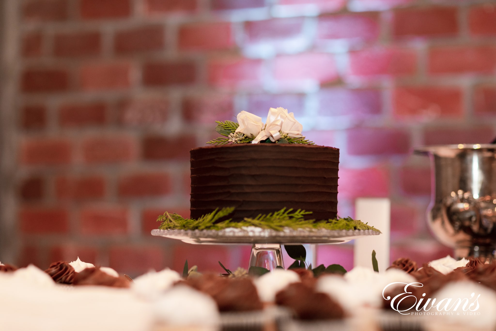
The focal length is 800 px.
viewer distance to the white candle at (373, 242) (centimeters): 146
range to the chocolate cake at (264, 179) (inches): 47
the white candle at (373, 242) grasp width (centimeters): 6
